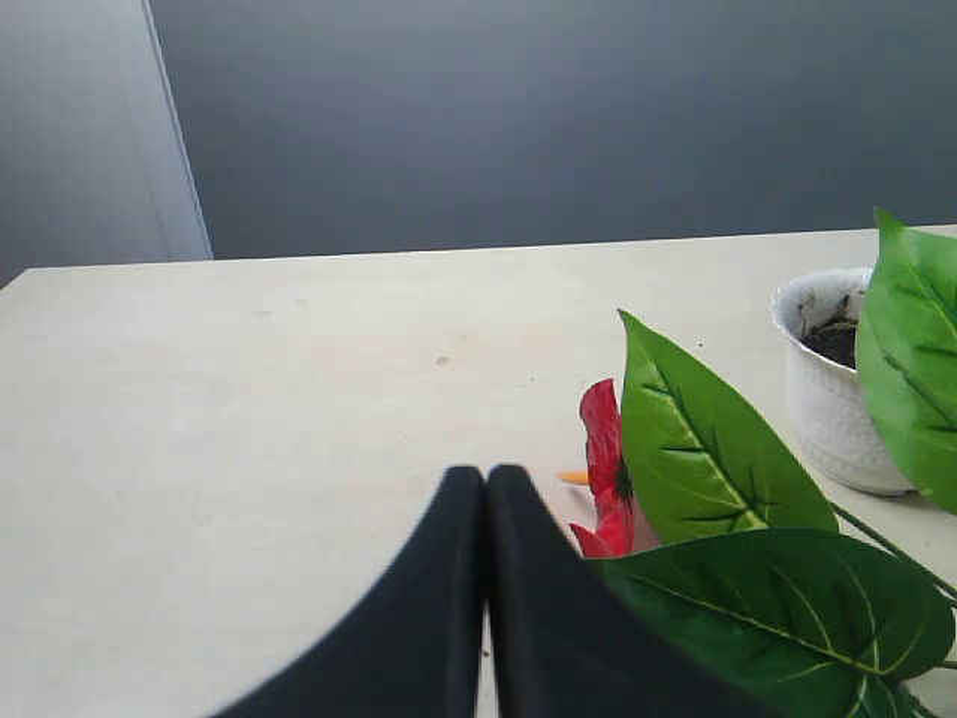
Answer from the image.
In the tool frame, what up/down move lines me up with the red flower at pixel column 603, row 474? down: 0.121 m
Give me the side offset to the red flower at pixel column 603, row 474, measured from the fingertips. right: 0.060 m
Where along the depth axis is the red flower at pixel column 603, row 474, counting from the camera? 0.356 m
